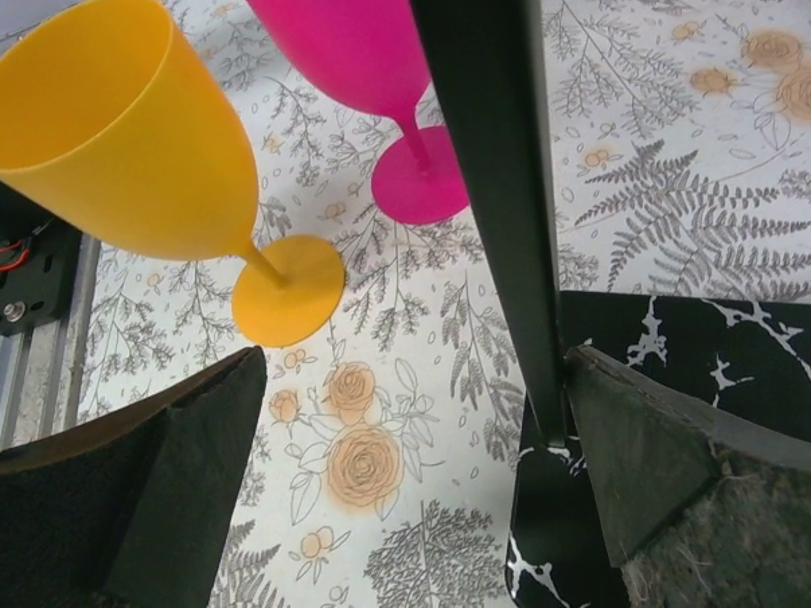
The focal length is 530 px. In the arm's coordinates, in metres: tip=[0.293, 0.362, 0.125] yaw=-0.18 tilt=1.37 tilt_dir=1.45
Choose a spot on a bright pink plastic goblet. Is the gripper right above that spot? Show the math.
Bright pink plastic goblet: pixel (338, 16)
Spot straight below the gripper: (484, 442)
Error right in the picture ≈ -0.023 m
Error up in the picture ≈ 0.123 m
Picture right, in the arm's axes = (cos(yaw), sin(yaw)) = (cos(-0.18), sin(-0.18)) = (0.984, -0.179)
Picture up, in the arm's axes = (-sin(yaw), cos(yaw)) = (0.179, 0.984)
Move = error right × picture right + error up × picture up = -0.023 × (0.984, -0.179) + 0.123 × (0.179, 0.984) = (-0.001, 0.125) m
Goal = tip + move = (0.293, 0.362) + (-0.001, 0.125) = (0.292, 0.487) m
Distance to move = √((-0.001)² + 0.125²) = 0.125 m
Lined up (within 0.02 m)? 0.125 ≥ 0.02, so no
